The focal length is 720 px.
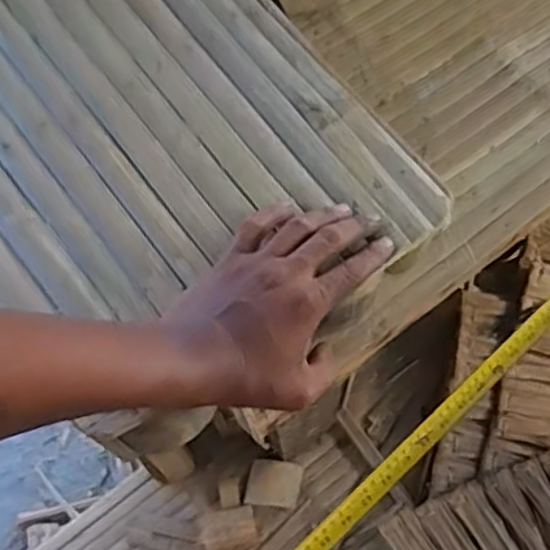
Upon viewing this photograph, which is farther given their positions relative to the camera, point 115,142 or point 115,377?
point 115,142

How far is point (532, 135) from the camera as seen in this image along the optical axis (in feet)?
2.845

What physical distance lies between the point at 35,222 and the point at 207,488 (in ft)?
2.418

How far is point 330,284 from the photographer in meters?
0.453

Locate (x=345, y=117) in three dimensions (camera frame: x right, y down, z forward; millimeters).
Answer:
(54, -115, 550)

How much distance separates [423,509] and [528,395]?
25.6 centimetres

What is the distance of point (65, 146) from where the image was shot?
0.557 m

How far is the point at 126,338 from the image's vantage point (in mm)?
388

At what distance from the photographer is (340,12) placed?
96.0 cm

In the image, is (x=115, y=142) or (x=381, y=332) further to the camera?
(x=381, y=332)

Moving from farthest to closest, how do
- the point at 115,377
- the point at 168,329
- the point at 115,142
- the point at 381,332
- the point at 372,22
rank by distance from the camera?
the point at 372,22 > the point at 381,332 > the point at 115,142 > the point at 168,329 > the point at 115,377

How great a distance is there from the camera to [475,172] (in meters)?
0.850

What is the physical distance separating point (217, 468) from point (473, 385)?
2.008 feet

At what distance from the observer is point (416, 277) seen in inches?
31.16

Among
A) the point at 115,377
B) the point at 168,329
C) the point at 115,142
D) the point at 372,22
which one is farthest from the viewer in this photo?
the point at 372,22

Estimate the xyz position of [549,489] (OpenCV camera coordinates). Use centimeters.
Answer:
(42.0, 32.9, 103.9)

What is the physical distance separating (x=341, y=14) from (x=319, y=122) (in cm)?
46.8

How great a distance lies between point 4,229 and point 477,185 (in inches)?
20.87

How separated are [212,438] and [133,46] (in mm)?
729

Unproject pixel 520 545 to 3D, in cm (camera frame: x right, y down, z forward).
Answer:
(36.3, 40.1, 100.1)

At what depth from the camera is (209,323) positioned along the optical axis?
43.8cm

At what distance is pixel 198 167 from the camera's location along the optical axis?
1.782 feet
